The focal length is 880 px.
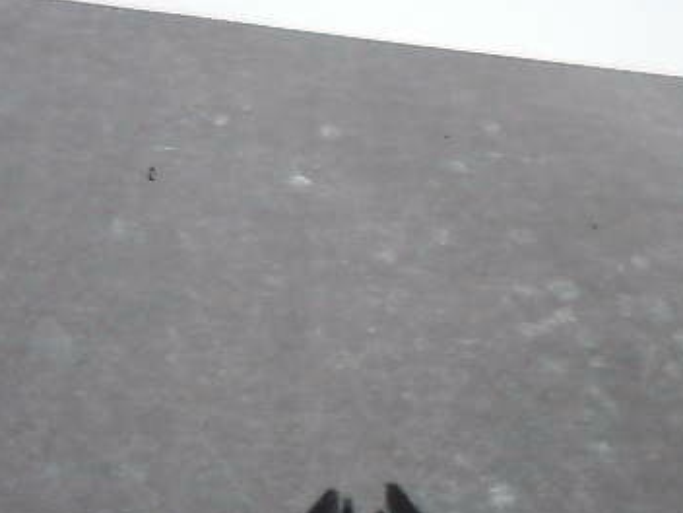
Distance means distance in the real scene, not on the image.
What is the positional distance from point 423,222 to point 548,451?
0.172 m

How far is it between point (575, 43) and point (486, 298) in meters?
0.406

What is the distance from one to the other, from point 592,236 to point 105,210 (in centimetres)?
25.2

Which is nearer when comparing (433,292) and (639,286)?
(433,292)

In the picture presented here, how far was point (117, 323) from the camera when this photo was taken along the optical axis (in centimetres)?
34.7

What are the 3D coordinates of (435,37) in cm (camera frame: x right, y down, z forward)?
(7.7, -17.7, 72.7)

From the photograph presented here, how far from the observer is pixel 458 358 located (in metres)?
0.357

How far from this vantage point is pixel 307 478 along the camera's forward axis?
0.287 meters

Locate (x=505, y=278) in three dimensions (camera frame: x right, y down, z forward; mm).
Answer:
(78, 11, 419)

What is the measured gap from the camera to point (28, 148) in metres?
0.470

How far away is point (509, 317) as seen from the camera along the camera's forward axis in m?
0.389

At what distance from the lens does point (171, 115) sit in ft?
1.752

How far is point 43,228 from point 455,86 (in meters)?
0.353

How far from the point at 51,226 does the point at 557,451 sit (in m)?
0.243

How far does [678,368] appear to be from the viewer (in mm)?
372

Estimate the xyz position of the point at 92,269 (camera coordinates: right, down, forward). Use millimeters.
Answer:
(-106, 6, 378)

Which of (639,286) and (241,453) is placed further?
(639,286)

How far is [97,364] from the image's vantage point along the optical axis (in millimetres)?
324

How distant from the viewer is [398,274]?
0.409m

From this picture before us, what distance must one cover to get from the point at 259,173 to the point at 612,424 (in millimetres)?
237

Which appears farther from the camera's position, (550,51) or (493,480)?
(550,51)

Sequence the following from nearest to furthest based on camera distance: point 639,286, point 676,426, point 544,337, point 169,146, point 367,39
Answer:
point 676,426 → point 544,337 → point 639,286 → point 169,146 → point 367,39

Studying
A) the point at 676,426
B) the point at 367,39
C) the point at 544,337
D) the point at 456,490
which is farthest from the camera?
the point at 367,39
